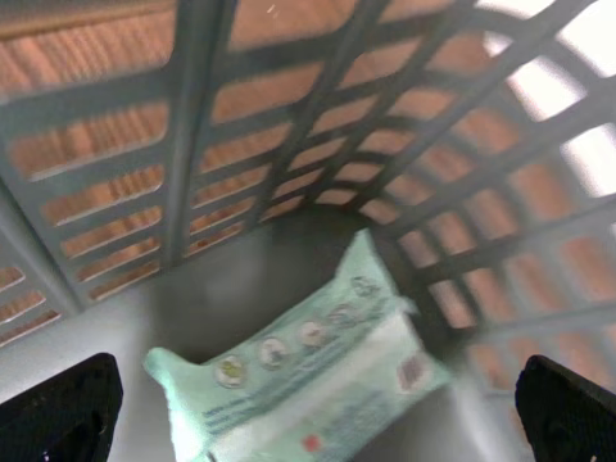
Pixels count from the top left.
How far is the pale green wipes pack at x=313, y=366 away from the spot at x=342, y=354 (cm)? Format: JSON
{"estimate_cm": 1.3}
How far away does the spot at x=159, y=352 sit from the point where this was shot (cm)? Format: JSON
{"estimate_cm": 16.1}
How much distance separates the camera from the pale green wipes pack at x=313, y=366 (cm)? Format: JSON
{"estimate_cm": 16.9}
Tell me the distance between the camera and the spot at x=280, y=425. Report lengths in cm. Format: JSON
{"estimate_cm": 15.6}
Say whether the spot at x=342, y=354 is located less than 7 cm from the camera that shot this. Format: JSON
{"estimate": false}
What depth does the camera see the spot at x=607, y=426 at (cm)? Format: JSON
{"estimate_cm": 6.7}
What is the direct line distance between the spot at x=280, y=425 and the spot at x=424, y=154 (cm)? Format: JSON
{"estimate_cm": 12.0}
